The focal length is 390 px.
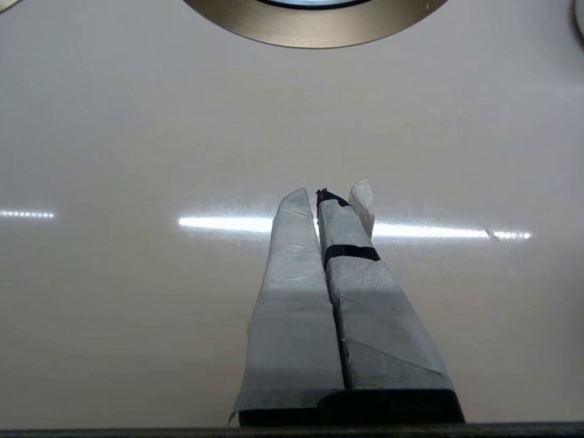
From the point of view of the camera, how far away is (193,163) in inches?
11.56

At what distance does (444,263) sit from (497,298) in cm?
4.2

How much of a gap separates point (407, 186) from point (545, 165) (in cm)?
10.2

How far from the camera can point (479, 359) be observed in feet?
0.86

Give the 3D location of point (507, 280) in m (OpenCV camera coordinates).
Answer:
(0.149, 0.042, 0.272)

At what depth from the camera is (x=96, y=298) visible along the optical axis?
27.6cm

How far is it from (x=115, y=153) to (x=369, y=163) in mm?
192

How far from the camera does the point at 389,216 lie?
0.925 ft

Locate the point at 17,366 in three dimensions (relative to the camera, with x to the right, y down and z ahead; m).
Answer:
(-0.191, 0.103, 0.268)

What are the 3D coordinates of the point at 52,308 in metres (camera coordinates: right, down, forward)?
(-0.171, 0.063, 0.275)

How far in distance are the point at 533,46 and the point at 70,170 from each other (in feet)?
1.21

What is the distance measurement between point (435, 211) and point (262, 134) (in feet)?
0.46

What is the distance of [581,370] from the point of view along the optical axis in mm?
259

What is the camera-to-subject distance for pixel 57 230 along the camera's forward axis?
0.29 meters

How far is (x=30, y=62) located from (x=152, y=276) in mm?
206

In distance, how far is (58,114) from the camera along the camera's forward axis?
0.30 meters

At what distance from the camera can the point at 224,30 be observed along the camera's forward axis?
31.5 cm

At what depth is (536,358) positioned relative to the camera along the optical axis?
262mm
